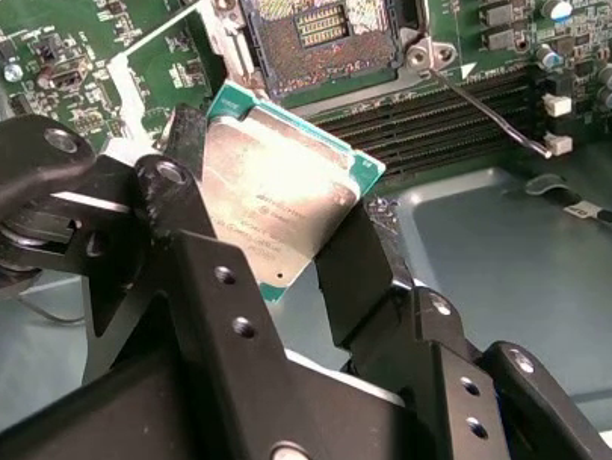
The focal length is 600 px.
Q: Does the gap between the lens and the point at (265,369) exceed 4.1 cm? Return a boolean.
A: true
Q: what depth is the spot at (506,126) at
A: 28 cm
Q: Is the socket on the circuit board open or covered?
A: The socket is open, with its contact area exposed.
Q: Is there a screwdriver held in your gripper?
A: No, your gripper is holding a processor chip.
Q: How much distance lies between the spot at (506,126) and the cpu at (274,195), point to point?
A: 17 cm
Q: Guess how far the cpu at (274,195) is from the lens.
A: 15 cm
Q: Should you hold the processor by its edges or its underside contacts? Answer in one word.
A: Edges
